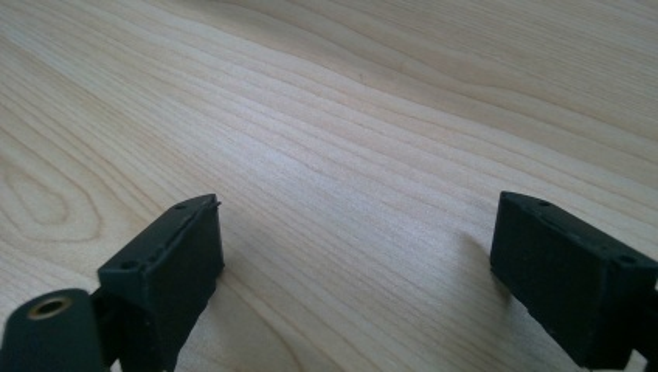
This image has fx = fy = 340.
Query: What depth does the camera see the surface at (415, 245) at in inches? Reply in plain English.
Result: Looks like 4.2 inches.
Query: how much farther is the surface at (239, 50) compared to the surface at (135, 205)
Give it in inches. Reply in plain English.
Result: My estimate is 1.4 inches.
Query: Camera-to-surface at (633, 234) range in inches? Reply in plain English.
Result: 4.2 inches.
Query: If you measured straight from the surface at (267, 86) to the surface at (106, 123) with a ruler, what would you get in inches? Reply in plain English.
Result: About 2.5 inches.
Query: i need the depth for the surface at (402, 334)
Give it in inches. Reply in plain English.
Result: Somewhere near 3.7 inches.
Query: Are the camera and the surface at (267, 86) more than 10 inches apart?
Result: no
